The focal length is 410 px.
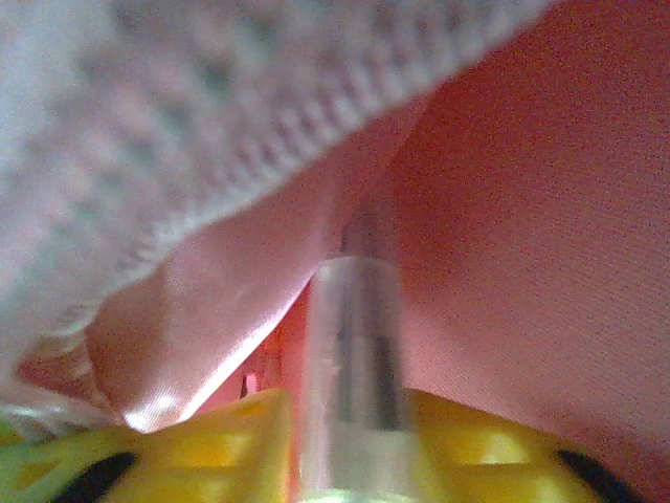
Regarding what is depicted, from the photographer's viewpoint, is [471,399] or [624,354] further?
[471,399]

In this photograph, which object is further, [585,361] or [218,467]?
[585,361]

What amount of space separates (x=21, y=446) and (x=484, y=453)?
7.7 cm

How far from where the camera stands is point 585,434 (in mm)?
91

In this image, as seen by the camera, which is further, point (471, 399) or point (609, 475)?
point (471, 399)

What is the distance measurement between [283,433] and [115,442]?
2.9 cm

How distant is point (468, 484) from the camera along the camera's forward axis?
0.057 m

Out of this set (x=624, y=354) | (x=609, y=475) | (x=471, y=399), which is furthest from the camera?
(x=471, y=399)

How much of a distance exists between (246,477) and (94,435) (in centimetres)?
2.9

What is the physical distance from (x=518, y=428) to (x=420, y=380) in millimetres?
51

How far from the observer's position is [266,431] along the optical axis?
0.070m

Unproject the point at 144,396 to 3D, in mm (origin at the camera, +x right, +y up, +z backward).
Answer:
(-42, -31, -90)

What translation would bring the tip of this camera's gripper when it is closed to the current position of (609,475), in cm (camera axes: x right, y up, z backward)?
(3.7, 0.4, 3.6)

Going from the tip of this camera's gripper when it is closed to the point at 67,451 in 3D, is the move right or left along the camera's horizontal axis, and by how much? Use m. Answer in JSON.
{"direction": "left", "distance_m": 0.044}

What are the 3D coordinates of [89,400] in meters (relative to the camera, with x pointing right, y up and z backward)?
(-0.043, -0.025, -0.071)

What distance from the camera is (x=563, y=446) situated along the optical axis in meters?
0.064

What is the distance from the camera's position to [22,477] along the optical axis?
6.2 cm

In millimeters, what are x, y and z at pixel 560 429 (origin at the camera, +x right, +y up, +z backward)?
(53, -41, -96)

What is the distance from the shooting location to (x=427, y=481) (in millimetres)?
61

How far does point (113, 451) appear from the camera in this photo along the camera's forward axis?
64 mm

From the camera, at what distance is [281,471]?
78mm

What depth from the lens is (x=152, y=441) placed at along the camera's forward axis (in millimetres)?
67

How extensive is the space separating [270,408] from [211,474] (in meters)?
0.021

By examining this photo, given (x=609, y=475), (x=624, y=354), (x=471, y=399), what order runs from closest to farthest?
(x=609, y=475), (x=624, y=354), (x=471, y=399)

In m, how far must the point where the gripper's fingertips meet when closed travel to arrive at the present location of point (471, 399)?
0.037

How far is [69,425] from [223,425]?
2.5 cm
